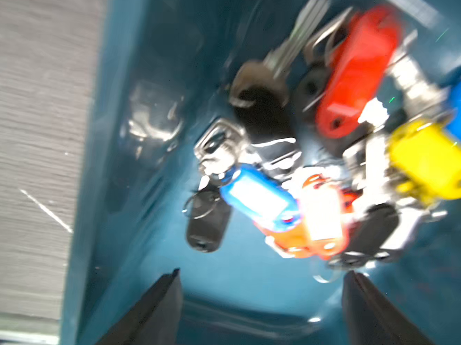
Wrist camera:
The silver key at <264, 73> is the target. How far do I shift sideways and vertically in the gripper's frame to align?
right by 0.3 centimeters, then up by 7.3 centimeters
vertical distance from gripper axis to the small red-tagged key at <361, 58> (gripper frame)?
up by 8.0 centimeters
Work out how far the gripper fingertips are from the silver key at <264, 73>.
8.4 centimeters
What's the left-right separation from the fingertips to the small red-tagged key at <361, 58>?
right by 3.9 centimeters
